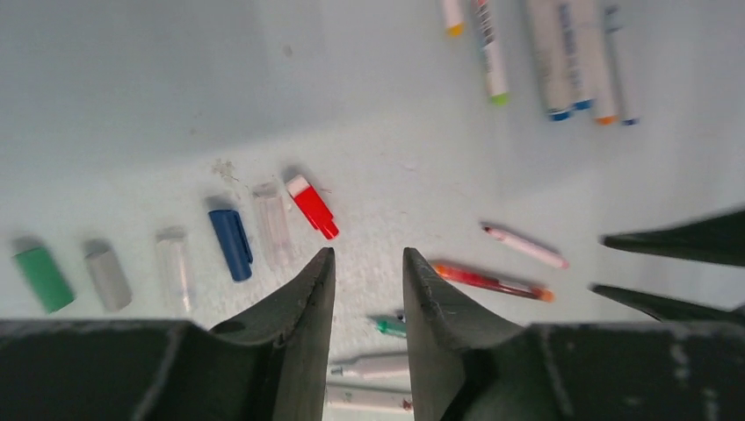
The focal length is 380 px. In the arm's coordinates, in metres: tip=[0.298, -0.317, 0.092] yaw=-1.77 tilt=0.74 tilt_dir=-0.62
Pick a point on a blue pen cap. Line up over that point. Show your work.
Blue pen cap: pixel (226, 218)
Where the gripper would land: (325, 216)
Offset right in the image ≈ -0.054 m
Offset up in the image ≈ 0.002 m
Image right, in the arm's axes = (cos(yaw), sin(yaw)) = (cos(-1.77), sin(-1.77)) = (-0.198, -0.980)
Image up, in the arm's axes = (-sin(yaw), cos(yaw)) = (0.980, -0.198)
Move = offset right × image right + offset up × image up = -0.054 × (-0.198, -0.980) + 0.002 × (0.980, -0.198) = (0.013, 0.053) m
Target = tip + move = (0.298, -0.317) + (0.013, 0.053) = (0.311, -0.264) m
Length of the move = √(0.013² + 0.053²) = 0.055 m
Lined up to begin with (within 0.02 m)? 0.055 ≥ 0.02, so no
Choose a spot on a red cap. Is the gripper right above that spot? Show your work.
Red cap: pixel (306, 197)
Where the gripper would land: (325, 216)
Offset right in the image ≈ -0.011 m
Offset up in the image ≈ 0.011 m
Image right, in the arm's axes = (cos(yaw), sin(yaw)) = (cos(-1.77), sin(-1.77)) = (-0.198, -0.980)
Image up, in the arm's axes = (-sin(yaw), cos(yaw)) = (0.980, -0.198)
Move = offset right × image right + offset up × image up = -0.011 × (-0.198, -0.980) + 0.011 × (0.980, -0.198) = (0.013, 0.009) m
Target = tip + move = (0.298, -0.317) + (0.013, 0.009) = (0.311, -0.308) m
Length of the move = √(0.013² + 0.009²) = 0.016 m
Lined up (within 0.02 m)? 0.016 < 0.02, so yes
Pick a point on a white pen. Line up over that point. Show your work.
White pen: pixel (518, 243)
Where the gripper would land: (325, 216)
Offset right in the image ≈ 0.143 m
Offset up in the image ≈ -0.033 m
Image right, in the arm's axes = (cos(yaw), sin(yaw)) = (cos(-1.77), sin(-1.77)) = (-0.198, -0.980)
Image up, in the arm's axes = (-sin(yaw), cos(yaw)) = (0.980, -0.198)
Move = offset right × image right + offset up × image up = 0.143 × (-0.198, -0.980) + (-0.033) × (0.980, -0.198) = (-0.061, -0.134) m
Target = tip + move = (0.298, -0.317) + (-0.061, -0.134) = (0.237, -0.451) m
Length of the move = √((-0.061)² + (-0.134)²) = 0.147 m
Lined up to begin with (within 0.02 m)? 0.147 ≥ 0.02, so no
